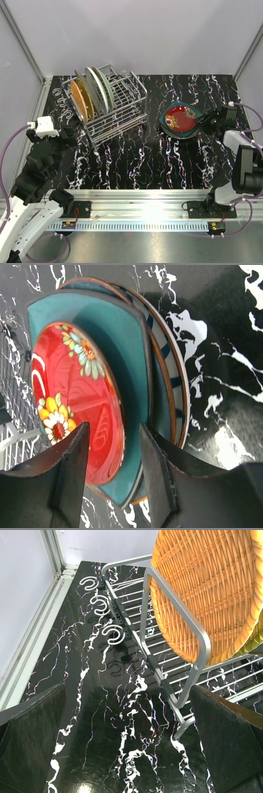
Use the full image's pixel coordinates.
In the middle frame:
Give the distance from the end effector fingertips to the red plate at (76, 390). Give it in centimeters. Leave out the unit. 7.5
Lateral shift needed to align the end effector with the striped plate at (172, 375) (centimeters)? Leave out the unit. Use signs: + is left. -3.7
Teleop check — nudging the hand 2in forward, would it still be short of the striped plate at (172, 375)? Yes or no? no
